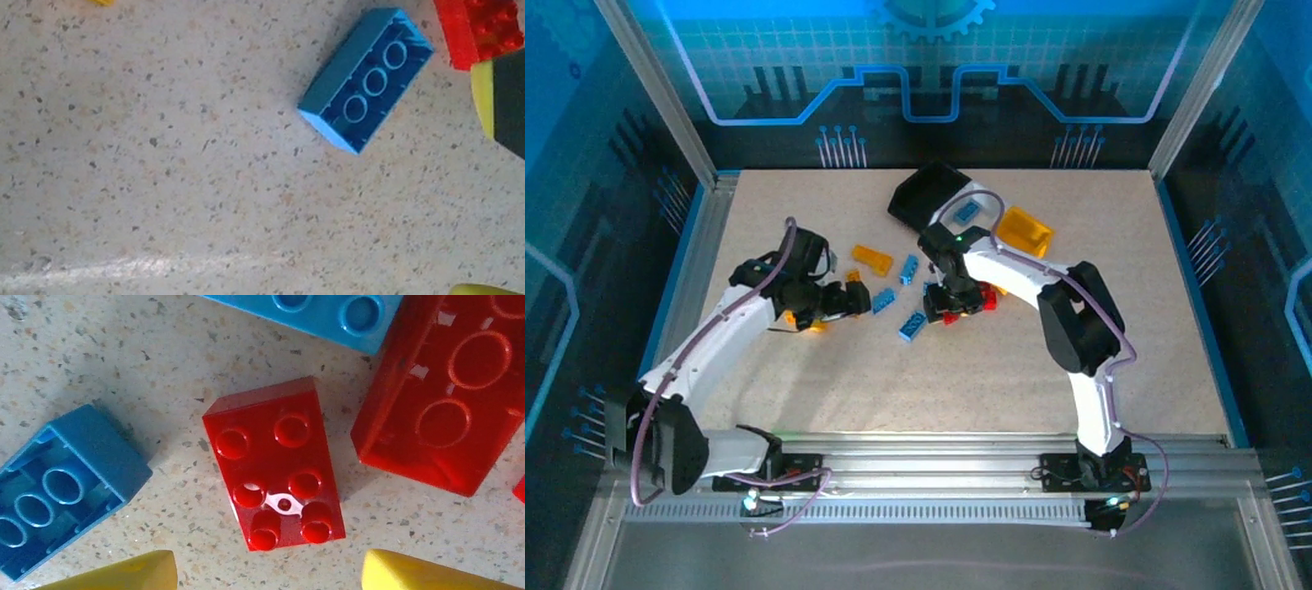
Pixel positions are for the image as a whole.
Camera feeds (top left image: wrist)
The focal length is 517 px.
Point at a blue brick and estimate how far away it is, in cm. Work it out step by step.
Location: (365, 79)
Edge pixels: (334, 51), (398, 100)
Apparent size = √((398 − 334)² + (100 − 51)²) = 81 px
True size ≈ 3.8 cm
Depth = focal length × true size / apparent size = 517 × 3.8 / 81 = 24.3 cm
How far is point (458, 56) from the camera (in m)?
0.274
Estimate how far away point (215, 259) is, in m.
0.250
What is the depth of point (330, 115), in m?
0.241
